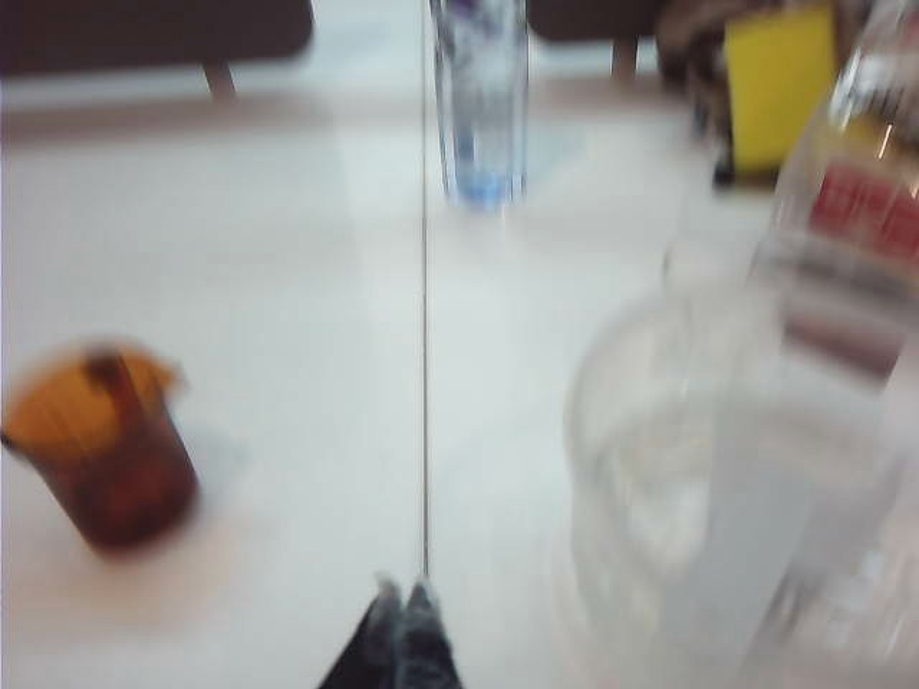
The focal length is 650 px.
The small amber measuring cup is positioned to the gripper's left.
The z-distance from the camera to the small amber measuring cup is 25.3 cm.
